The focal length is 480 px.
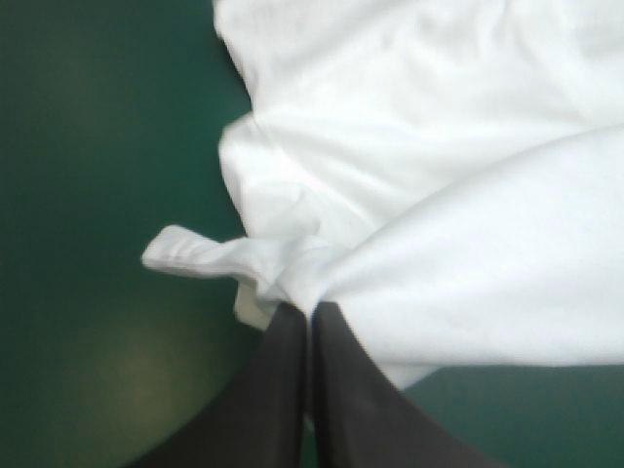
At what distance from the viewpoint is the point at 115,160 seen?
28.6 centimetres

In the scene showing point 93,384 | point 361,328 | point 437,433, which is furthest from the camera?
point 93,384

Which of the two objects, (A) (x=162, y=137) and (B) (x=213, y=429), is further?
(A) (x=162, y=137)

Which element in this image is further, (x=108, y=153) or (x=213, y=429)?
(x=108, y=153)

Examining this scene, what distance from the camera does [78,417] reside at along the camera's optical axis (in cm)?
25.7

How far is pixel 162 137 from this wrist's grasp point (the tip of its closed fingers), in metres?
0.20

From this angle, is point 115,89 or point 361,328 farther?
point 115,89

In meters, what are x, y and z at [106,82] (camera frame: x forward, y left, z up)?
(0.296, 0.122, 0.078)

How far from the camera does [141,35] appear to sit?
0.30 m

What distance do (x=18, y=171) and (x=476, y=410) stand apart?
285mm

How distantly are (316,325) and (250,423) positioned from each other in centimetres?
3.6

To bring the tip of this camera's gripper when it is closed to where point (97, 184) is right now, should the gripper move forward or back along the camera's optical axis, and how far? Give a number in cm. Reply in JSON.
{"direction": "forward", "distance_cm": 16.3}

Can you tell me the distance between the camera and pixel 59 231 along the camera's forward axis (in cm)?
27.8

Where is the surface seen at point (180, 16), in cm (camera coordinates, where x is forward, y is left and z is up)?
(30.1, 7.9, 12.1)

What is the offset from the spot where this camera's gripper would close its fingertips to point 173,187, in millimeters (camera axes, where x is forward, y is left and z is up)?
(161, 80, 45)

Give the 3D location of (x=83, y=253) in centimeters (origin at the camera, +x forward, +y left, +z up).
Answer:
(27.4, 12.7, -2.5)

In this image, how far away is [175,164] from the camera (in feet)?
0.93

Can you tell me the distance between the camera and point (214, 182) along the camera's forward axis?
0.919 ft

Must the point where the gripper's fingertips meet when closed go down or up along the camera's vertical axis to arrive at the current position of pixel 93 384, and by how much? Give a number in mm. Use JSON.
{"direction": "down", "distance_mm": 62}

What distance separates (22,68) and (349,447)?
0.32 m

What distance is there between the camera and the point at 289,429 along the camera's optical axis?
0.231 ft

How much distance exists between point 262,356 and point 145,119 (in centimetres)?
23.4

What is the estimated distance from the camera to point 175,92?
0.29m

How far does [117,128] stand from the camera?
0.29 m

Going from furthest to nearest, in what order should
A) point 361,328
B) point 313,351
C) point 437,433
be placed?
point 361,328 > point 313,351 > point 437,433

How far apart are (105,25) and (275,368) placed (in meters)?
0.28

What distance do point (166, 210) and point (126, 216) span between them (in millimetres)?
23
